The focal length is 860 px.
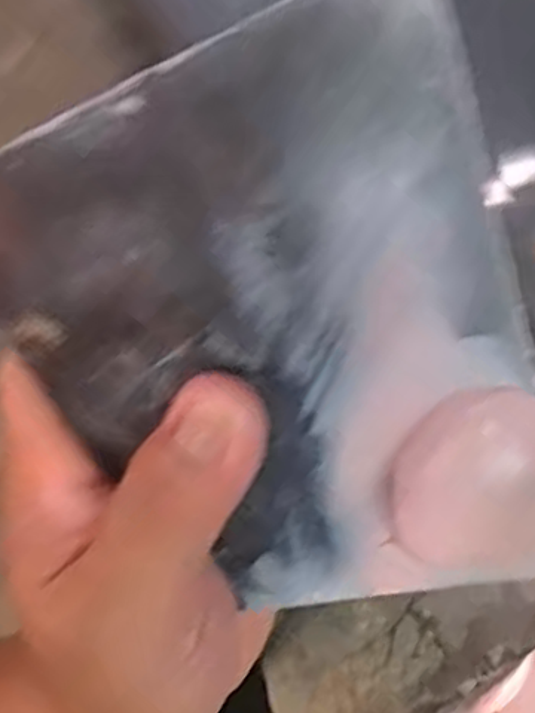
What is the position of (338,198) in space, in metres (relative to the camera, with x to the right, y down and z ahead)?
(0.012, -0.027, 0.149)

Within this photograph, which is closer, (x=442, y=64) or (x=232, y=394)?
(x=442, y=64)

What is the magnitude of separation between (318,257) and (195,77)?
0.121ft

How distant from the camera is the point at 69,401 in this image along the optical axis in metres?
0.184

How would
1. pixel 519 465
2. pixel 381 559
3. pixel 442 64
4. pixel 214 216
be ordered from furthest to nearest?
pixel 381 559 > pixel 519 465 > pixel 214 216 > pixel 442 64

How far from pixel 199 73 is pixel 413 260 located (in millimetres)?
48

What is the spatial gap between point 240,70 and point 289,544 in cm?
11.4

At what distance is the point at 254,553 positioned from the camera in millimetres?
212

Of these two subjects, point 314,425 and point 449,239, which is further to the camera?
point 314,425

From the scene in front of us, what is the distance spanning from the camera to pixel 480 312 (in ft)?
0.526

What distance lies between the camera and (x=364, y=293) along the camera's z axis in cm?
16.1

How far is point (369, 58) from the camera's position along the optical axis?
133mm

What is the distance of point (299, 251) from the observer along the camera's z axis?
158mm

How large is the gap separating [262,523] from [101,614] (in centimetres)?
4.2

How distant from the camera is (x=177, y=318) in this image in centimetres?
17.0

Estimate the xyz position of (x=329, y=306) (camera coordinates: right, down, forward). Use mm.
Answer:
(12, -9, 164)

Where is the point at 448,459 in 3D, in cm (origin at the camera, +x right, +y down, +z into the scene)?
(3.8, 2.2, 17.8)

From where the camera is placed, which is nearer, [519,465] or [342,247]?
[342,247]

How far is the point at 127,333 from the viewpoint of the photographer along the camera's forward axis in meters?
0.174

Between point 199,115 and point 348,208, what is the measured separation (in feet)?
0.094

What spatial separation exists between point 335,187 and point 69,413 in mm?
76

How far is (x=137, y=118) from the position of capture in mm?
146

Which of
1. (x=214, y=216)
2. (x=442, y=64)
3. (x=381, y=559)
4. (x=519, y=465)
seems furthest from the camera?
(x=381, y=559)
